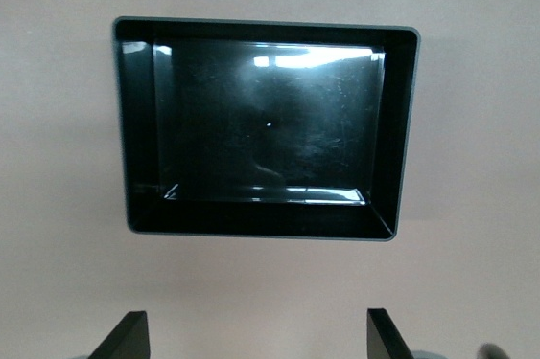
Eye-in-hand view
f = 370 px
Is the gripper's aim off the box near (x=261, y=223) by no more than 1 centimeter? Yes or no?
No
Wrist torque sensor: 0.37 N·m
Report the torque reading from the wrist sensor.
0.37 N·m
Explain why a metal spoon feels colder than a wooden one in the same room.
Metal conducts heat away from your hand faster than wood does.
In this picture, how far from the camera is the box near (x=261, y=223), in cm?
47.6
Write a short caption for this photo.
Empty black tray on a pale surface
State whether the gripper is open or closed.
The gripper is open, with its two fingers well apart.
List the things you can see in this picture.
black tray, pale surface, two dark gripper fingers, rounded dark object at the bottom right edge
